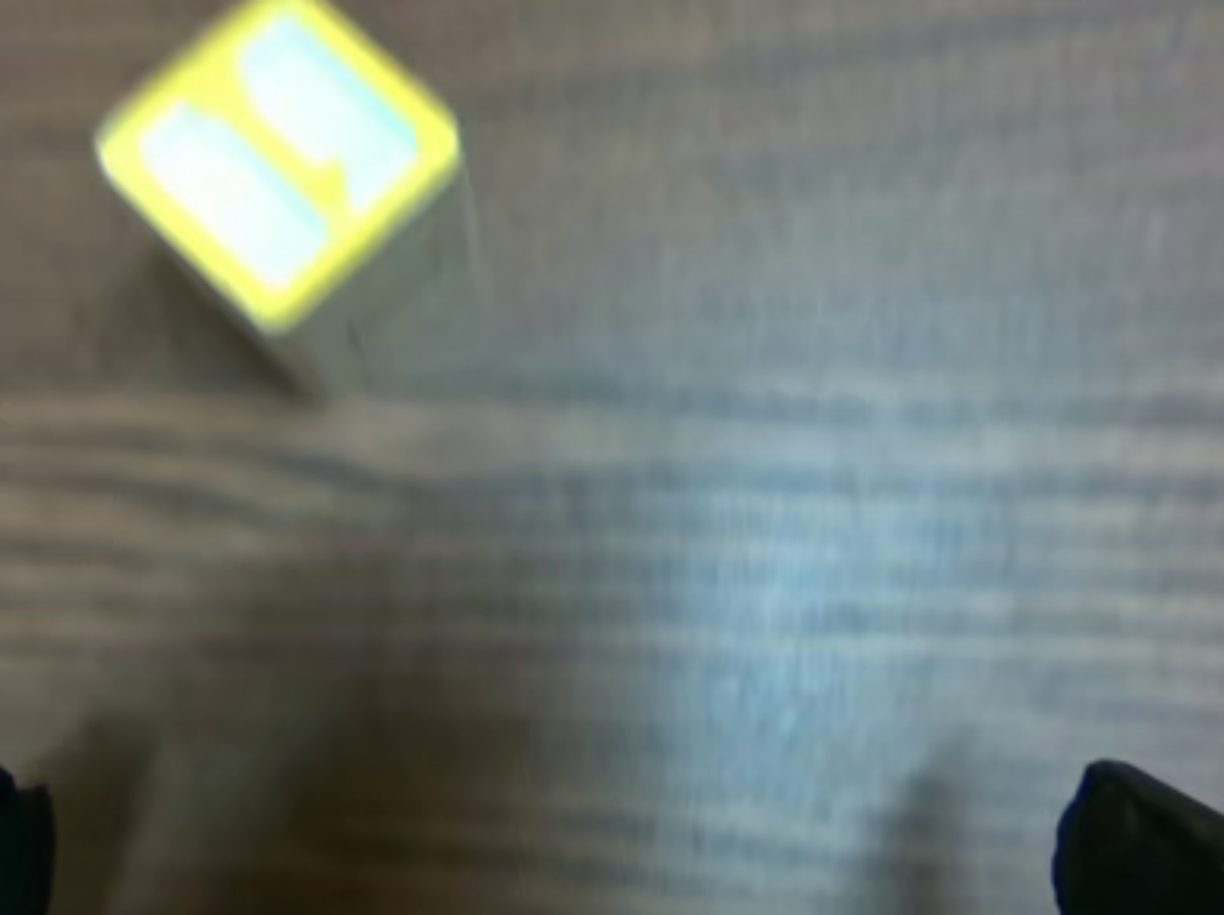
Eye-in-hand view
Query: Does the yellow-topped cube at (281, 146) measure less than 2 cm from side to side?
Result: No
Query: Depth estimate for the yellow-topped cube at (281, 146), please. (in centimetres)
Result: About 10.9 cm
